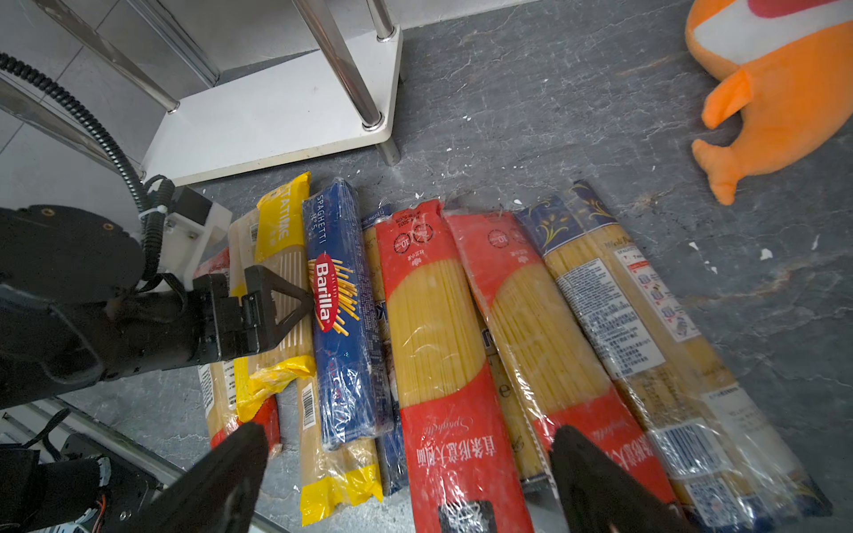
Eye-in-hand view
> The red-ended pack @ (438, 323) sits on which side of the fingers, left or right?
My answer: right.
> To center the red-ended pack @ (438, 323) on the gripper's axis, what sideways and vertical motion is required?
It's 29 mm right and 72 mm down in the gripper's frame.
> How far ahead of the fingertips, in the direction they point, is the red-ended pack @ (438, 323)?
Roughly 150 mm.
